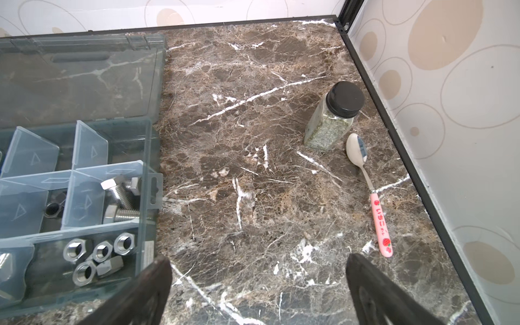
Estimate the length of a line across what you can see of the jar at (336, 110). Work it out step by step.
Actual span ~ 10.4 cm
Endpoints: (314, 148), (353, 83)
Span in pixels = sqrt((353 - 314)**2 + (148 - 83)**2) = 76 px
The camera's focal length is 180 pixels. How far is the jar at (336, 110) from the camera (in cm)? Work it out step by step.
Distance = focal length * actual span / span in pixels = 180 * 10.4 / 76 = 24.6 cm
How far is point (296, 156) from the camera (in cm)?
30.4
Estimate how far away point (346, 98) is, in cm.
21.6
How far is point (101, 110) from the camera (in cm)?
30.3
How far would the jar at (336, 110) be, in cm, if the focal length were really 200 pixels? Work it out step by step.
Distance = focal length * actual span / span in pixels = 200 * 10.4 / 76 = 27.4 cm
